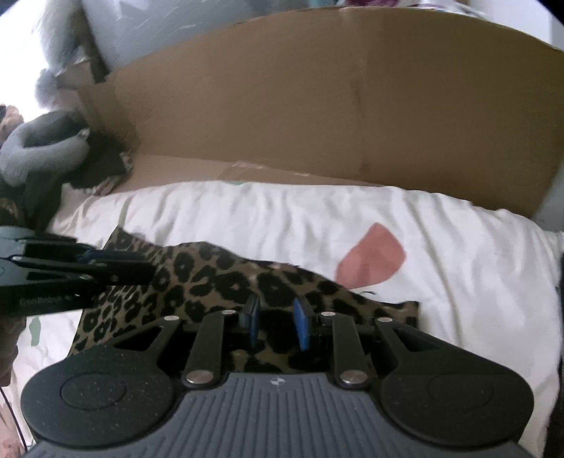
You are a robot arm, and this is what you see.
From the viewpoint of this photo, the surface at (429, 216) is 0.228m away.
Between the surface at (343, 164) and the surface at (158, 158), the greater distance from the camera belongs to the surface at (158, 158).
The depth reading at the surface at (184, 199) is 0.334m.
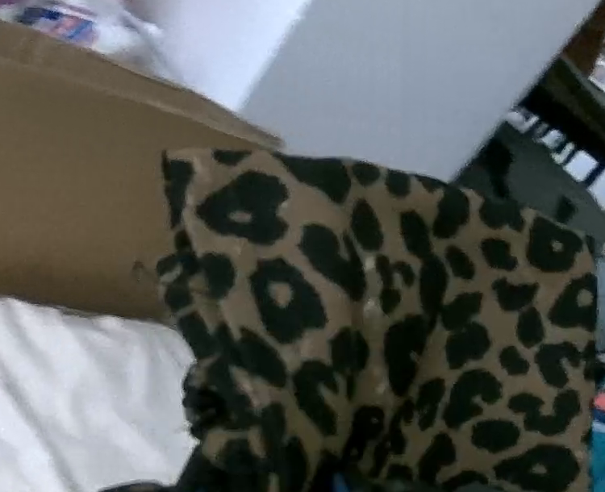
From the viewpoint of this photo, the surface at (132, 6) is 0.579m away.
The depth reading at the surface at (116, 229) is 0.420m.
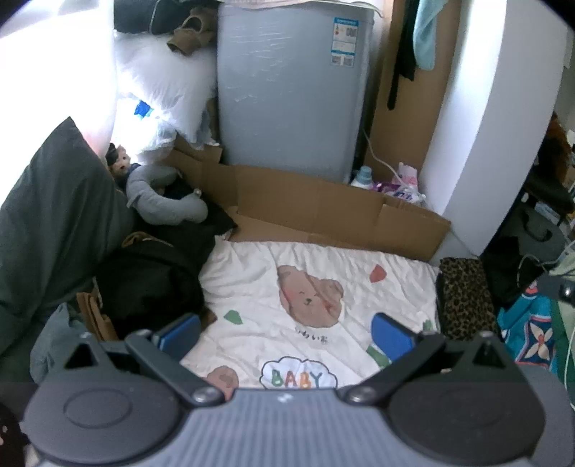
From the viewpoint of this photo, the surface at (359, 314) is 0.712m away.
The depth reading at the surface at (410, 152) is 0.906m.
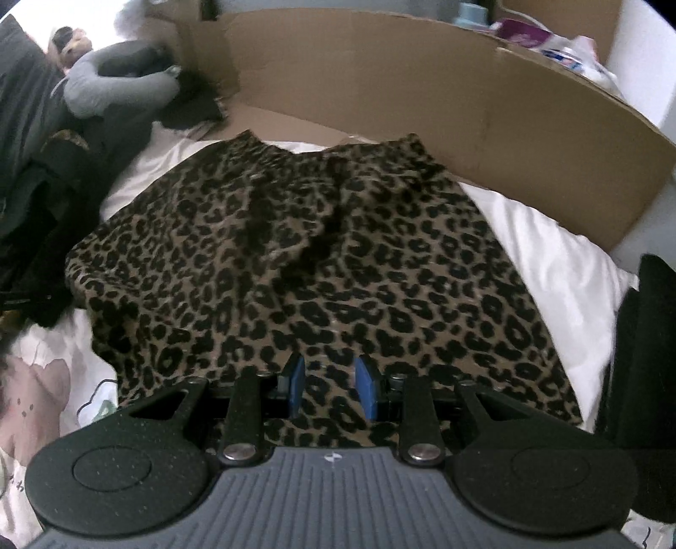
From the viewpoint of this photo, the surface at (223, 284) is 0.304m away.
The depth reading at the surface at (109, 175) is 0.402m.
